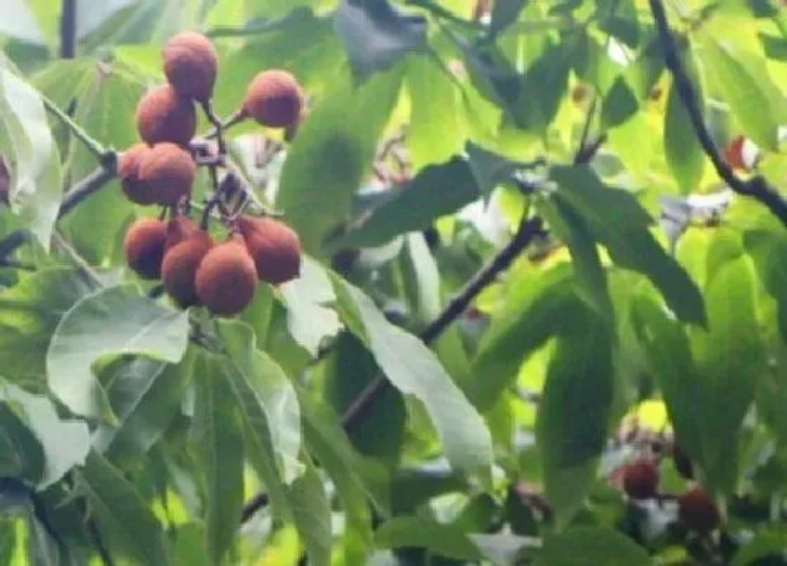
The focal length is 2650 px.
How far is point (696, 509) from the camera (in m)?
1.557
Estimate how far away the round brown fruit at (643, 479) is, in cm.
157.1
